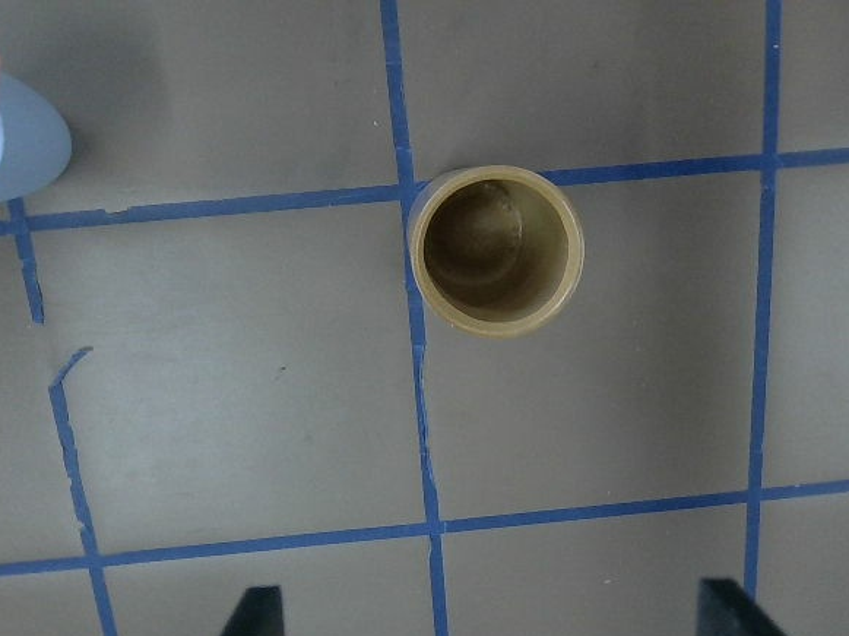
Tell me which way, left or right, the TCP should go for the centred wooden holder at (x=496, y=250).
right
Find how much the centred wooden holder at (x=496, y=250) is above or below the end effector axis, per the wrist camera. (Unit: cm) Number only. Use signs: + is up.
9.1
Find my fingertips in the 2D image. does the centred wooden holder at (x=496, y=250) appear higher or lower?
higher
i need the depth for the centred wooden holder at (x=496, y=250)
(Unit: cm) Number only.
43.3
